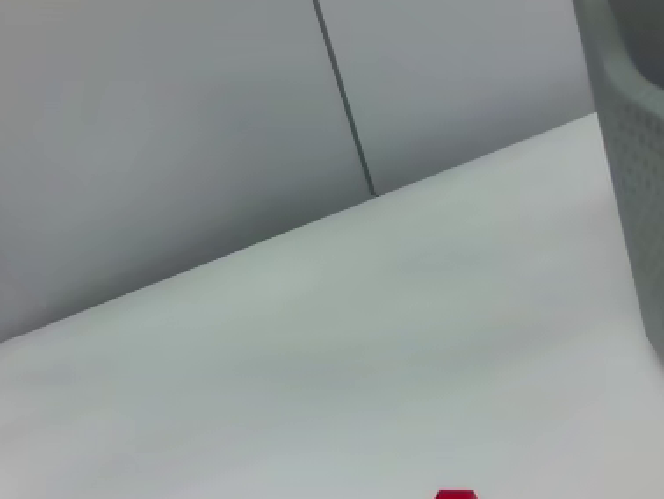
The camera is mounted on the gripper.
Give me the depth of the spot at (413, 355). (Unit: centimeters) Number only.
58.4

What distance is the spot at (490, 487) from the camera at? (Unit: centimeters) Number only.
47.0

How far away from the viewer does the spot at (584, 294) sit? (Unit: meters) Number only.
0.589

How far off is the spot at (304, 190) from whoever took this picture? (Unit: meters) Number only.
0.824

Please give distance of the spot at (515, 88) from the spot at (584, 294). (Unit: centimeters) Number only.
29.4

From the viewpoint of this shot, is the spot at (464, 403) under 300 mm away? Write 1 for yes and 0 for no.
0

